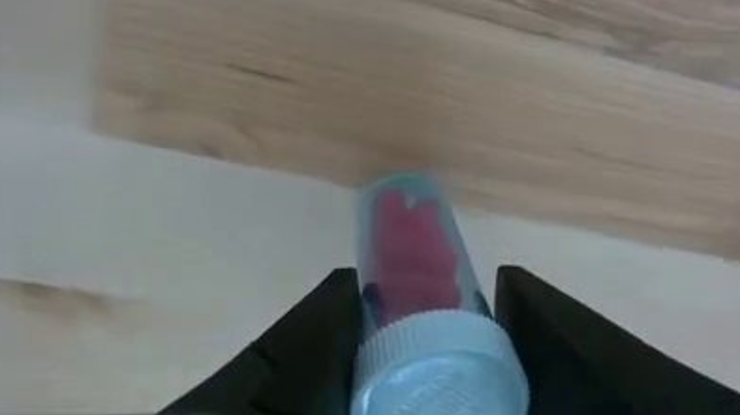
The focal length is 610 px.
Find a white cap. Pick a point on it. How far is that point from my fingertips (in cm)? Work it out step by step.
Where the fingertips would meet: pixel (424, 298), depth ≈ 11.0 cm
White cap: pixel (440, 404), depth ≈ 8.1 cm
Forward = object depth - fingertip depth = 8.1 - 11.0 = -2.9 cm
Right of the fingertips ≈ -0.1 cm
Down from the fingertips ≈ 0.9 cm
Total distance = √(forward² + right² + down²) = √((-2.9)² + (-0.1)² + 0.9²) = 3.0 cm
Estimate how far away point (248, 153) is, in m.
0.140
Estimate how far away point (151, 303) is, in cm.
15.6
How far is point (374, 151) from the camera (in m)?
0.141
